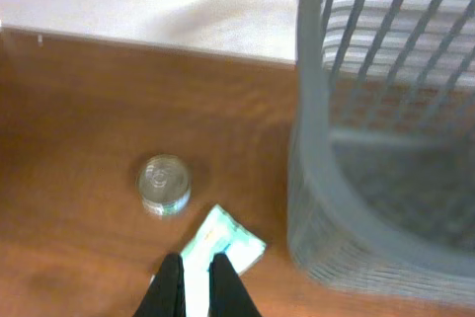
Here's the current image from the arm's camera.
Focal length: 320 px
breadth of the small tin can: 7.2cm
the small tin can distance from lens: 44.8cm
